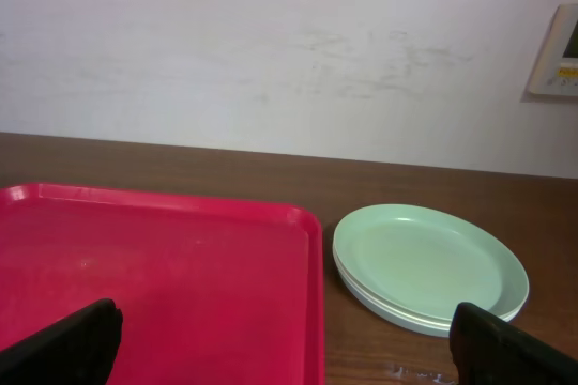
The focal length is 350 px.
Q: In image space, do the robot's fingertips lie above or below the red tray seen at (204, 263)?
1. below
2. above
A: 1
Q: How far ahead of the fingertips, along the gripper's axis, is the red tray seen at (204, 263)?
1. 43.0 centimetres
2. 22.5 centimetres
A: 2
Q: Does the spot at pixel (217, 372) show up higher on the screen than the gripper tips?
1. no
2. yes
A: 1
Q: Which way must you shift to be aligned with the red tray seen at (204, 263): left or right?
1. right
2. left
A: 2
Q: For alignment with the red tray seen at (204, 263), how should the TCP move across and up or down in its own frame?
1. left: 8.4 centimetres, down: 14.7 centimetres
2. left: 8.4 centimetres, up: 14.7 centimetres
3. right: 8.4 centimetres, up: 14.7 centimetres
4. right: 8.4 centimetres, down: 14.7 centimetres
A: 1
